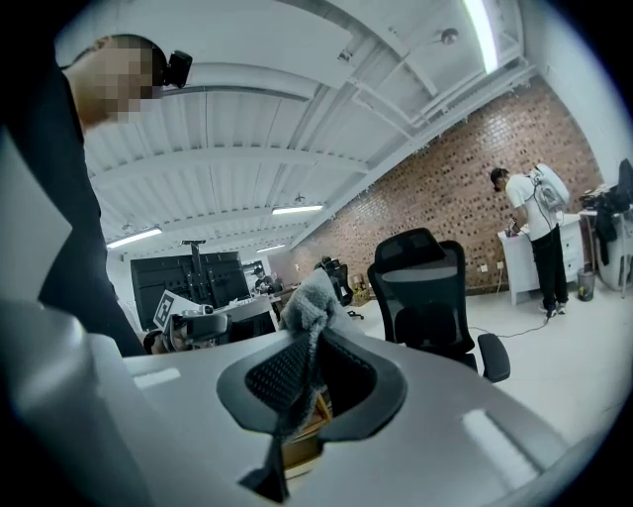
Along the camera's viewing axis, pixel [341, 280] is 2.62m out.
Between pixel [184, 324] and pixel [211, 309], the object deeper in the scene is pixel [211, 309].
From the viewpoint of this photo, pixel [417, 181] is 2.10m away.
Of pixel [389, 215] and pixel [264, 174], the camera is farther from pixel [389, 215].
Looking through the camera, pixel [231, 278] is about 1.60m away.
